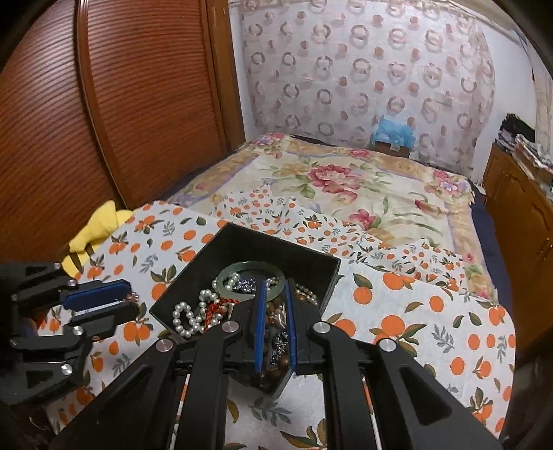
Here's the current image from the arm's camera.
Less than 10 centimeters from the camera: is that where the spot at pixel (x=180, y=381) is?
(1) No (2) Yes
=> 2
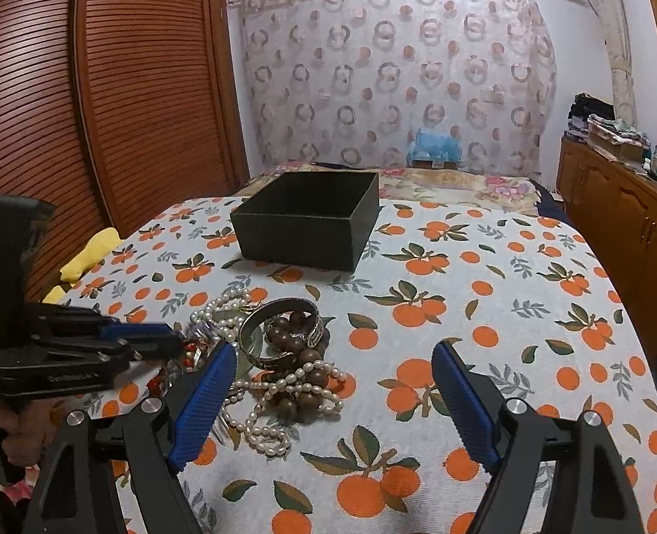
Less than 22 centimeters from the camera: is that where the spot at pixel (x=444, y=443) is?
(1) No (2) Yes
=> 2
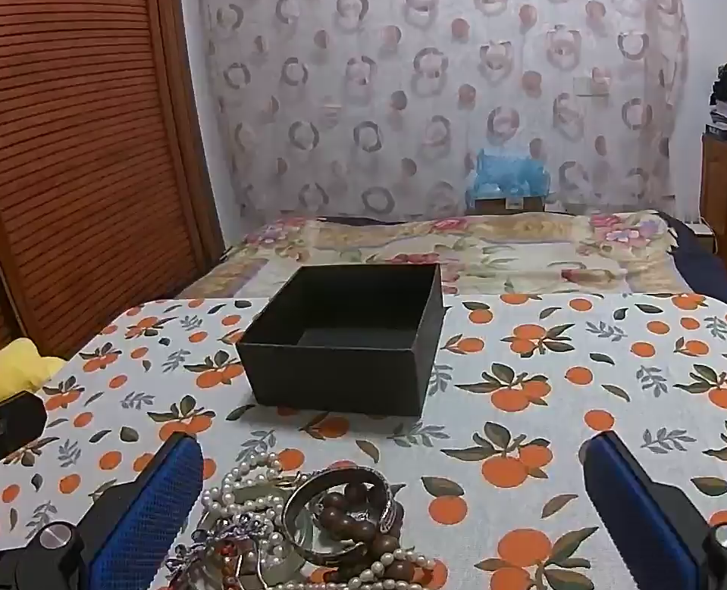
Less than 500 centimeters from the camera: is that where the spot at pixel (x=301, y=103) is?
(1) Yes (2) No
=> 1
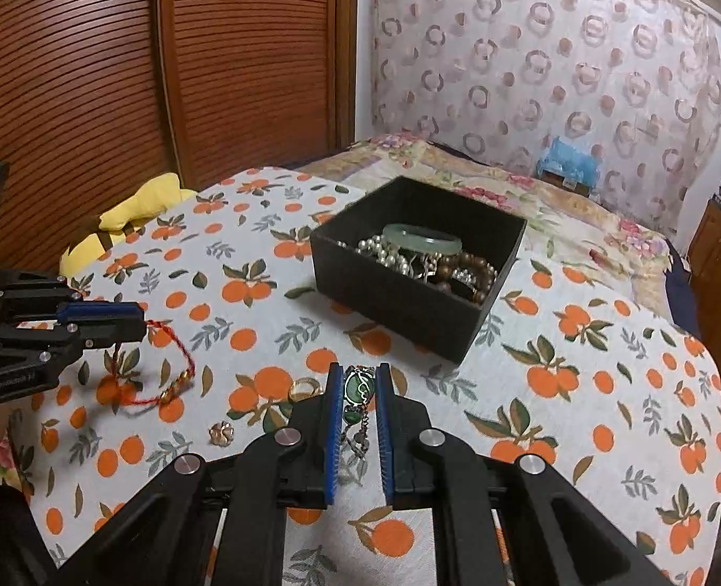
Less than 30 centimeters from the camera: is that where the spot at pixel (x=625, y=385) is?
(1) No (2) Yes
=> 2
